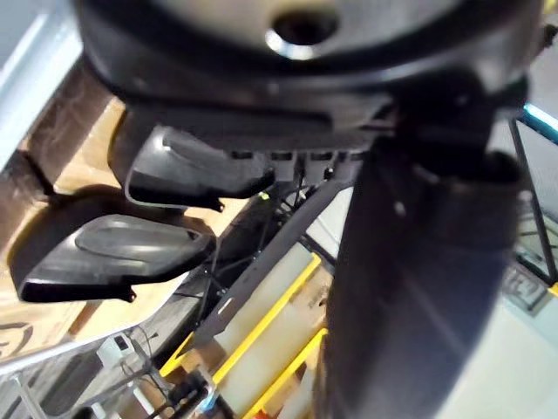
### Which sits closer to the camera, the spot at pixel column 83, row 191 or the spot at pixel column 29, row 115, in this frame?
the spot at pixel column 29, row 115

### Where along the depth axis is the spot at pixel column 112, row 278, counting from the camera?
37.7 centimetres

### Which lies at a shorter distance from the camera: the spot at pixel column 52, row 109 or the spot at pixel column 360, row 151?
the spot at pixel column 360, row 151

### Find the depth of the spot at pixel column 146, row 178.
29.7 centimetres

### Does the spot at pixel column 18, row 203 sit beyond the 10 centimetres mark from the camera? Reply YES or NO.
YES

